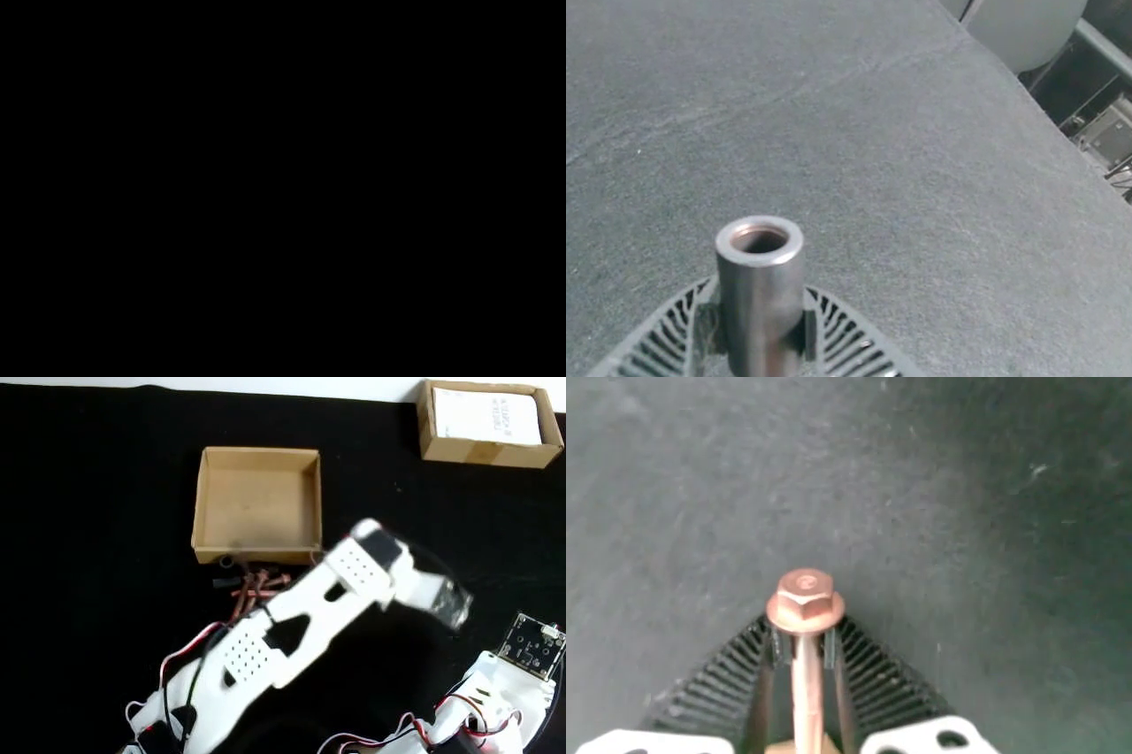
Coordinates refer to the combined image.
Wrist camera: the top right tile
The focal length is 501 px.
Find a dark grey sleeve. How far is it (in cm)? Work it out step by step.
Pixel: (759, 294)
Opposite edges: (720, 299), (802, 299)
Size in the image = 802 − 720 = 82 px
Real size ≈ 2.0 cm
Depth = focal length × real size ÷ size in the image = 501 × 2.0 ÷ 82 = 12.2 cm
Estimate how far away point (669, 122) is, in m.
0.285
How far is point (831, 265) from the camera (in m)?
0.270
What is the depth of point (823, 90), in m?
0.346
